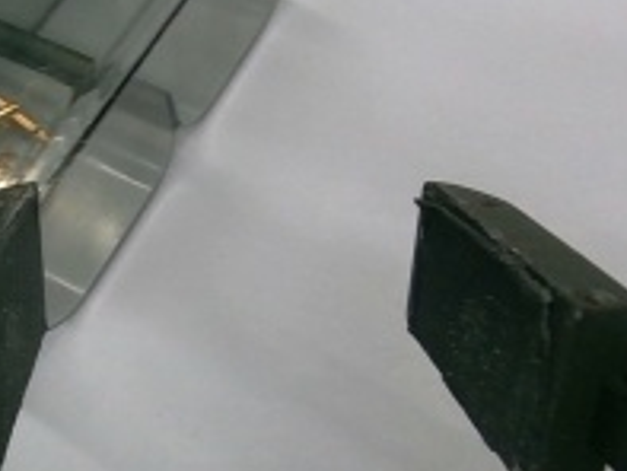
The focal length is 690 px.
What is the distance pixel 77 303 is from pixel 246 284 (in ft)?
0.133

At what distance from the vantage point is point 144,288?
0.162 meters

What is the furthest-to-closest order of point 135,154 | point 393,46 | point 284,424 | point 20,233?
point 393,46 > point 135,154 > point 284,424 > point 20,233

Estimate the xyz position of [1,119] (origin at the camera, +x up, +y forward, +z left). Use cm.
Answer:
(3.2, 17.7, 8.5)

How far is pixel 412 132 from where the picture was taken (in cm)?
18.1

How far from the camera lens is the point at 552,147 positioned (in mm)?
179

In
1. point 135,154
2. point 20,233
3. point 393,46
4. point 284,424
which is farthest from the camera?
point 393,46

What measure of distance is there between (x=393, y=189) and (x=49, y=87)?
96 millimetres

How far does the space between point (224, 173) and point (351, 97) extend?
1.56 inches

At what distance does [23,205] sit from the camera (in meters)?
0.085

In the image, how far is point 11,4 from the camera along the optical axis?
0.596 ft

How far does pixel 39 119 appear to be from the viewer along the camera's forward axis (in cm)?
17.7

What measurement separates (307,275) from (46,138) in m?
0.068

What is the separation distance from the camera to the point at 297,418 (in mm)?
151

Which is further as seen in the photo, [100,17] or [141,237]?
[100,17]

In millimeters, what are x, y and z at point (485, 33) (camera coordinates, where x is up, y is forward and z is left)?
(54, 194, -45)

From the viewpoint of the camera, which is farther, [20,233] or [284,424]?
[284,424]

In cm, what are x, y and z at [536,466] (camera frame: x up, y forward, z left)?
(-2.5, 8.2, -2.4)

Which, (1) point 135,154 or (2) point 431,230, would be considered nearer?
(2) point 431,230

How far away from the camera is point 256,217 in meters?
0.170

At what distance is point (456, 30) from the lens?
0.638 ft

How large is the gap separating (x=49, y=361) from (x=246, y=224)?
2.25 inches

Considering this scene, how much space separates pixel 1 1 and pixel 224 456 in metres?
0.133
